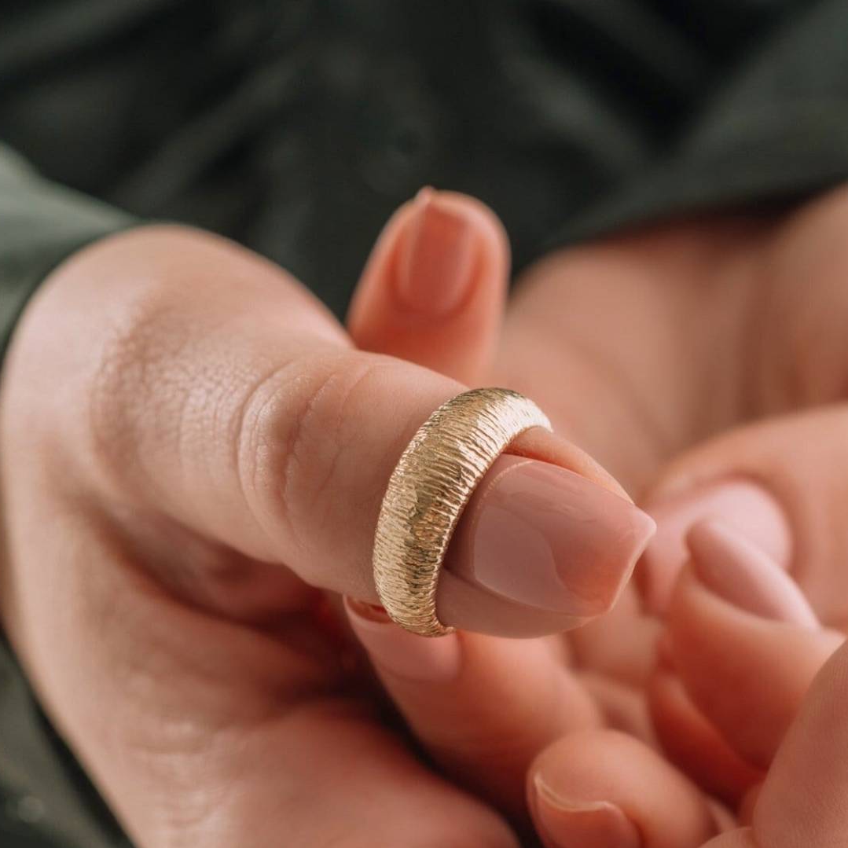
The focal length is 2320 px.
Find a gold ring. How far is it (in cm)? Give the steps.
Location: (438, 495)
Opposite edges: (387, 610), (490, 390)
Span in pixels = sqrt((490 - 387)**2 + (610 - 390)**2) = 243 px
True span ~ 2.1 cm
Depth = focal length * true span / span in pixels = 2320 * 2.1 / 243 = 20.0 cm
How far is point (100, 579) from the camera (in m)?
0.251
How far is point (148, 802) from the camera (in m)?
0.255
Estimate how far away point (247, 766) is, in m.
0.245
